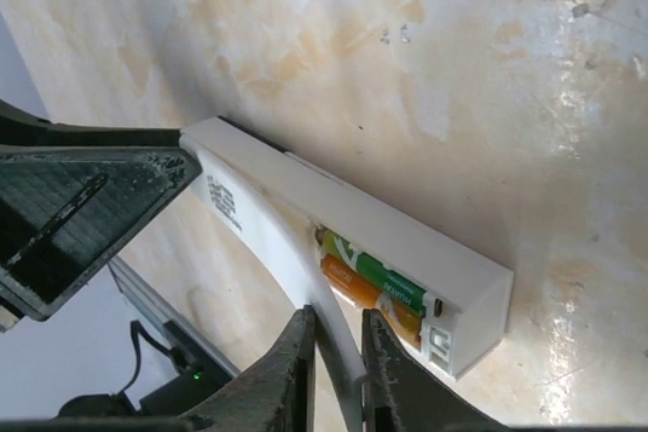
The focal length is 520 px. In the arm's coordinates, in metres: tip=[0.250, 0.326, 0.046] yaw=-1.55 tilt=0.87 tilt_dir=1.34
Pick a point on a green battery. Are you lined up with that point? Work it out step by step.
Green battery: pixel (389, 281)
Spot straight below the gripper: (373, 298)
Gap right in the picture: about 0.005 m
Gap up in the picture: about 0.010 m
Picture right, in the arm's axes = (cos(yaw), sin(yaw)) = (cos(-1.55), sin(-1.55)) = (0.021, -1.000)
Picture up, in the arm's axes = (-sin(yaw), cos(yaw)) = (1.000, 0.021)
Move = gap right * picture right + gap up * picture up = 0.005 * (0.021, -1.000) + 0.010 * (1.000, 0.021) = (0.010, -0.005) m
Target = tip + move = (0.250, 0.326) + (0.010, -0.005) = (0.260, 0.321) m
Distance to move = sqrt(0.010^2 + (-0.005)^2) = 0.011 m
Lined up (within 0.02 m)? 0.011 < 0.02, so yes
